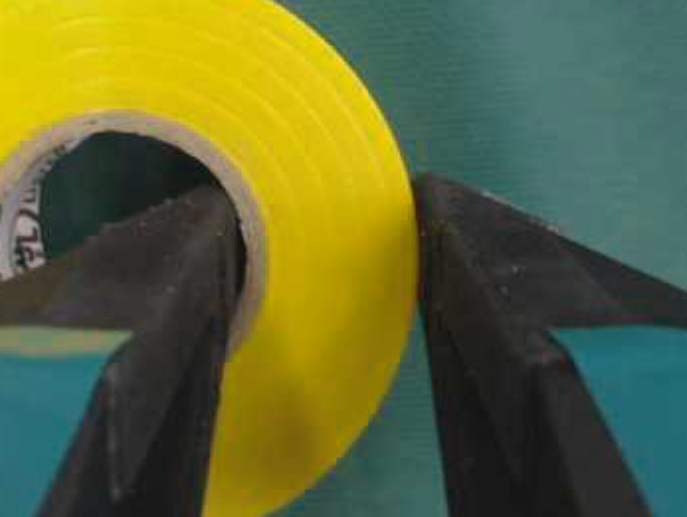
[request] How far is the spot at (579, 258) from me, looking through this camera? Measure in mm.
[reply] The camera is 126 millimeters from the spot at (579, 258).
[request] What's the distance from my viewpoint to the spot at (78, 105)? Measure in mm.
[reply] Around 145 millimeters.
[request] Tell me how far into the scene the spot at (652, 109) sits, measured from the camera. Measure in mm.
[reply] It's 172 millimeters away.
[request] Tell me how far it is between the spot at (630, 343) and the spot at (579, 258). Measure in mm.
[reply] Approximately 27 millimeters.
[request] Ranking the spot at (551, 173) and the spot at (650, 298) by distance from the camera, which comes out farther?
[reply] It would be the spot at (551, 173).
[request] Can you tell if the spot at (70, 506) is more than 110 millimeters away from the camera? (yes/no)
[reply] No.
